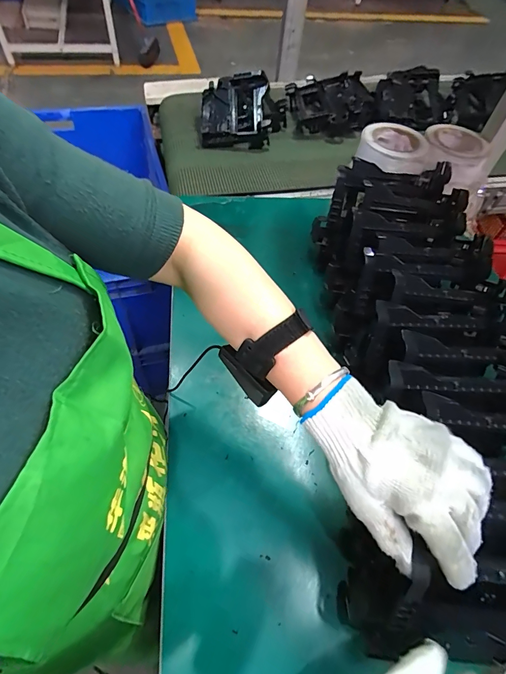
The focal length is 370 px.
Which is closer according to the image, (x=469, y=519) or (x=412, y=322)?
(x=469, y=519)

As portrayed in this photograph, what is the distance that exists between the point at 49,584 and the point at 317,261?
1.927ft

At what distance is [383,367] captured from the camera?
433 mm

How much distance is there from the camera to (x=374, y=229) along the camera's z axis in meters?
0.539

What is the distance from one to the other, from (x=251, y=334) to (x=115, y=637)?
0.360 m

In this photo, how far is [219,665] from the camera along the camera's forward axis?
1.196ft

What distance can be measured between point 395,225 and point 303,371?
0.339m

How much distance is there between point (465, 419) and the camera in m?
0.377

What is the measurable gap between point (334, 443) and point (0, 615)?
233mm

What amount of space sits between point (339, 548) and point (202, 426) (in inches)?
8.53

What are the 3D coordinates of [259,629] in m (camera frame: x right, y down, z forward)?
(0.006, 0.297, 0.377)

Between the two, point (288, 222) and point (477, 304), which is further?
point (288, 222)

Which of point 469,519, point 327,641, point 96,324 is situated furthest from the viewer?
point 327,641

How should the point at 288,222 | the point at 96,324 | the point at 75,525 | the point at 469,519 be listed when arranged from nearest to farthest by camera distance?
the point at 75,525, the point at 96,324, the point at 469,519, the point at 288,222

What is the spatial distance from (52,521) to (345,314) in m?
0.408

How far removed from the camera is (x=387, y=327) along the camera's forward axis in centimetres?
42.9

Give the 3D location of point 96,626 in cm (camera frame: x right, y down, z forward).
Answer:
(-14.8, 27.4, 35.2)

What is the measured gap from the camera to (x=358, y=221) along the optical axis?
529mm

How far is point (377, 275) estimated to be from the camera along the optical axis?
1.585 ft

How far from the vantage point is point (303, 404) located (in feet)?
1.048

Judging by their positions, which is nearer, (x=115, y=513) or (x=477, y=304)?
(x=115, y=513)

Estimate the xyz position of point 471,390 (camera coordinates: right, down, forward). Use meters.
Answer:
(0.234, 0.057, 0.398)

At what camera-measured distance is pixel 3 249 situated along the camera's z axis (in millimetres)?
212
